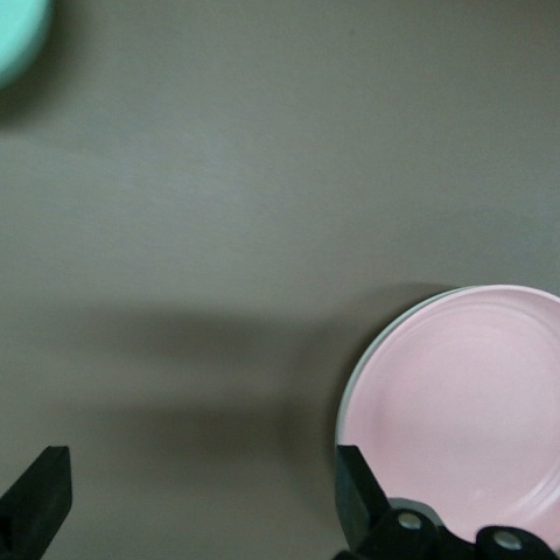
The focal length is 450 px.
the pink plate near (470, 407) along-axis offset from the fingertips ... 14.8cm
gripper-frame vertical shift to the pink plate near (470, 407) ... 3.7cm down
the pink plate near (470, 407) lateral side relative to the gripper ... right
